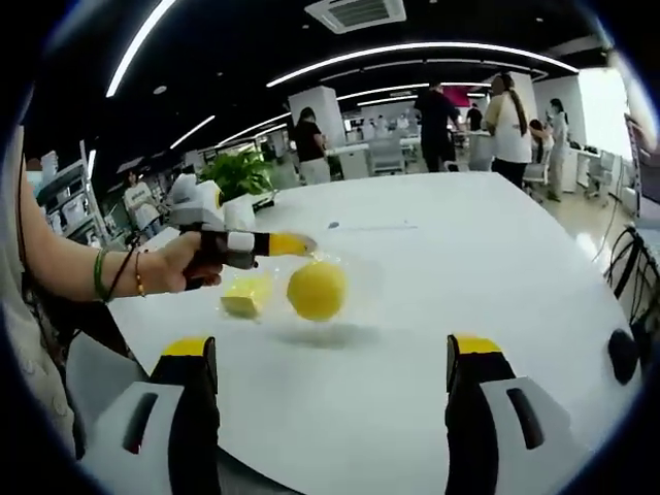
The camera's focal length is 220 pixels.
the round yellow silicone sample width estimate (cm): 7
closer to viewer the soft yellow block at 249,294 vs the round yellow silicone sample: round yellow silicone sample
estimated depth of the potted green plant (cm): 76
